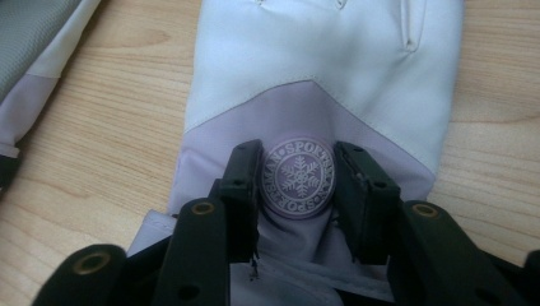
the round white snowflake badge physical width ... 2.3 centimetres
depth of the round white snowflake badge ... 9.1 centimetres
